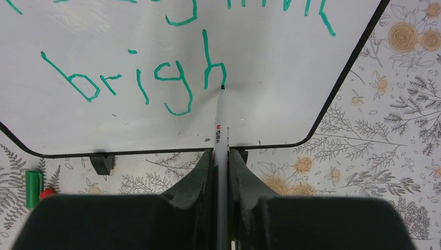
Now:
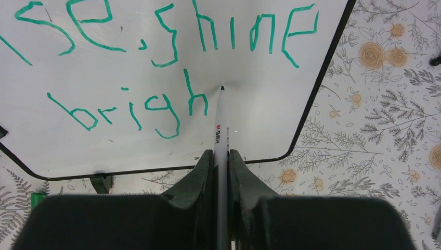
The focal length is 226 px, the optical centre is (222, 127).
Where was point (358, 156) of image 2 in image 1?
[379, 147]
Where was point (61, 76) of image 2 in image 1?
[58, 31]
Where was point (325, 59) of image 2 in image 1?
[367, 27]
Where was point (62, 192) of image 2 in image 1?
[59, 171]
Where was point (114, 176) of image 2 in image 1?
[116, 156]
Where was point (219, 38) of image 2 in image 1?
out of view
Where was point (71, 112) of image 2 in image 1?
[69, 78]
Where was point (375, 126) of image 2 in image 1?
[400, 116]
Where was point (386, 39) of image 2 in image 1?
[420, 20]
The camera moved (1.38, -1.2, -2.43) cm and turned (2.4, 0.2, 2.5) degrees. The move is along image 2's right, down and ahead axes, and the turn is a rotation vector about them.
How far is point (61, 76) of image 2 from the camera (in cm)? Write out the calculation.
Same point in image 1: (58, 31)
Lens distortion: small
Without the rotation = (58, 31) rotated by (-2.4, -0.2, -2.5) degrees = (56, 49)
Parallax in y = 49 − 76 = -27 px
Pixels from centre = 49 − 127 = -78 px
Depth = (focal length × move down − pixels from centre × move ahead) ÷ parallax = (226 × (-1.2) − (-78) × (-2.43)) ÷ (-27) = (-271.2 − 189.54) ÷ (-27) = -460.74 ÷ (-27) = 17.1 cm
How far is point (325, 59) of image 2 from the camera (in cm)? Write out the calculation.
Same point in image 1: (367, 27)
Lens distortion: small
Without the rotation = (367, 27) rotated by (-2.4, -0.2, -2.5) degrees = (359, 32)
Parallax in x = 359 − 325 = 34 px
Pixels from centre = 359 − 222 = 137 px
Depth = (focal length × move right − pixels from centre × move ahead) ÷ parallax = (226 × 1.38 − 137 × (-2.43)) ÷ 34 = (311.88 − (-332.91)) ÷ 34 = 644.79 ÷ 34 = 19.0 cm
